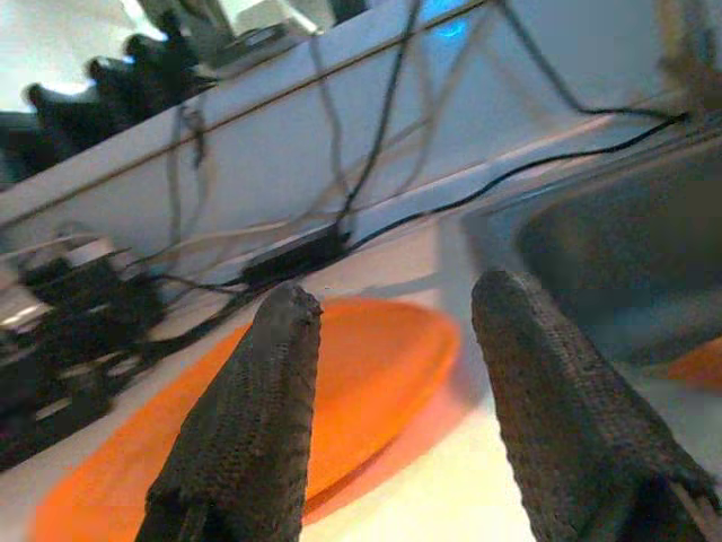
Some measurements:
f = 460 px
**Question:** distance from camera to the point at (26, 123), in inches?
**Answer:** Close to 24.7 in.

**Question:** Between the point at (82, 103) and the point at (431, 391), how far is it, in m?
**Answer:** They're about 0.649 m apart.

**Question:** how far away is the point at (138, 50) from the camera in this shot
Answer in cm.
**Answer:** Close to 58.6 cm.

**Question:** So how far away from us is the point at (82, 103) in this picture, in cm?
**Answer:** Estimated at 61.6 cm.

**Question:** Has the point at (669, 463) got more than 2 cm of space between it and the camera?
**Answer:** Yes.

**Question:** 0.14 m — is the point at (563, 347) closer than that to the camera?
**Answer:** Yes.

